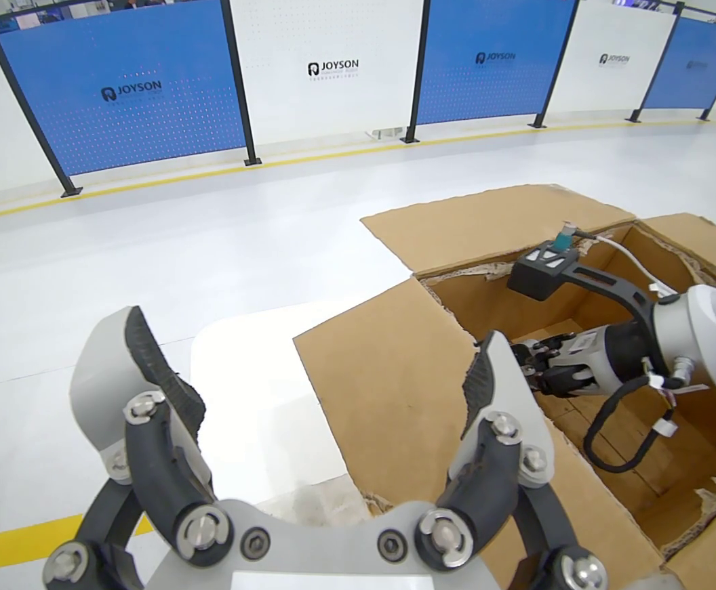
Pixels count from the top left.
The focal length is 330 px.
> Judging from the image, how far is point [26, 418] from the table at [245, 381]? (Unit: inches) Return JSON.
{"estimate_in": 34.5}
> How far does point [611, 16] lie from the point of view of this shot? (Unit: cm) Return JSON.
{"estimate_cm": 315.6}
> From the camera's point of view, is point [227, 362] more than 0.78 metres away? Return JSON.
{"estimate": true}
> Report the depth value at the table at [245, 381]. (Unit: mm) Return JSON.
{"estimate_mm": 953}
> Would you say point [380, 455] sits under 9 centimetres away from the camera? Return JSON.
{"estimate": false}
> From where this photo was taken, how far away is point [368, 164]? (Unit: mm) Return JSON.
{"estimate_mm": 2727}
